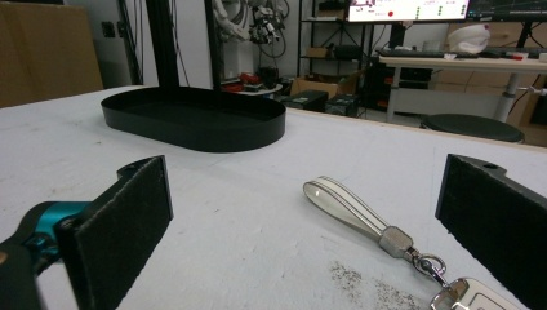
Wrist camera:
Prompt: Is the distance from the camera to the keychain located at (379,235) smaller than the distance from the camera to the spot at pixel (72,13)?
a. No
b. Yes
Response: b

